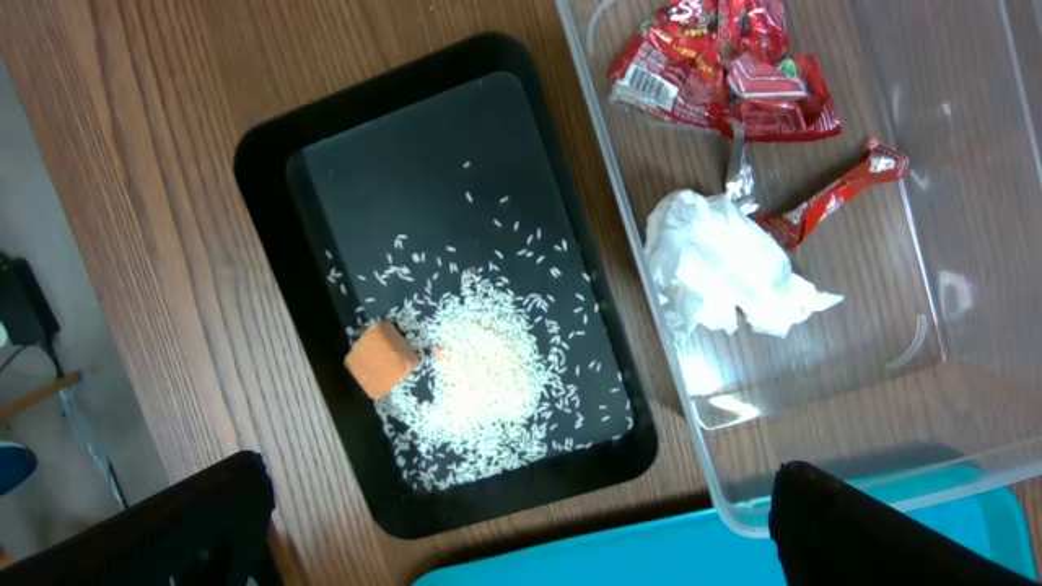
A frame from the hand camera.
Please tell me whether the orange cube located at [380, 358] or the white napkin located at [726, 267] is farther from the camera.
The orange cube sits farther back.
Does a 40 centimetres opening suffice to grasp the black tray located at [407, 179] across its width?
Yes
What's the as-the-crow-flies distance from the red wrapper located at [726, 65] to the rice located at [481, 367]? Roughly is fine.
Straight line: 23 centimetres.
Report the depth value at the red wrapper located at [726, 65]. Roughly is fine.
About 29 centimetres.
